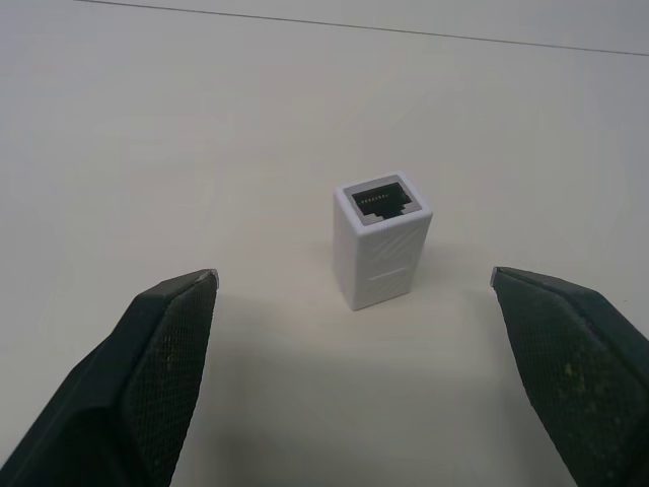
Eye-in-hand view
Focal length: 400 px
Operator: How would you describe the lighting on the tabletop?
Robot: The lighting is soft and somewhat dim, with faint shadows on the surface.
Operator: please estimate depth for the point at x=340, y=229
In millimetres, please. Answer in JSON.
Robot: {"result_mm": 105}
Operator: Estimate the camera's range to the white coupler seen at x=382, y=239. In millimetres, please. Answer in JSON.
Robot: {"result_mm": 97}
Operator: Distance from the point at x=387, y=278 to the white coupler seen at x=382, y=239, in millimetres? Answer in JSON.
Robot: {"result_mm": 17}
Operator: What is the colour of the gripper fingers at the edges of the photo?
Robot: Very dark, nearly black
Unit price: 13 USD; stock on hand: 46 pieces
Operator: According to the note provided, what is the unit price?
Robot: The unit price is 13 USD.
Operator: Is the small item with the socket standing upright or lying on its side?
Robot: Standing upright
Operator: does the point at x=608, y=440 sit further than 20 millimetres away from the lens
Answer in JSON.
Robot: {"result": true}
